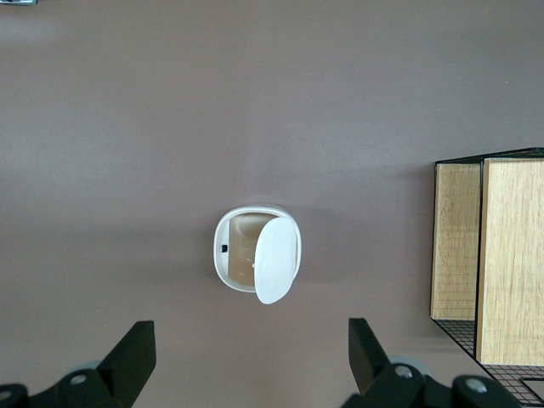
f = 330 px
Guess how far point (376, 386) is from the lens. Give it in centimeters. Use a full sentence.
The distance from the camera to point (376, 386) is 8.9 centimetres.
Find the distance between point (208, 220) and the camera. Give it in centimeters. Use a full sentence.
From the lens, point (208, 220) is about 63.2 centimetres away.
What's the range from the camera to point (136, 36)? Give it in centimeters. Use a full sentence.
From the viewpoint of this photo, point (136, 36) is 61.5 centimetres away.
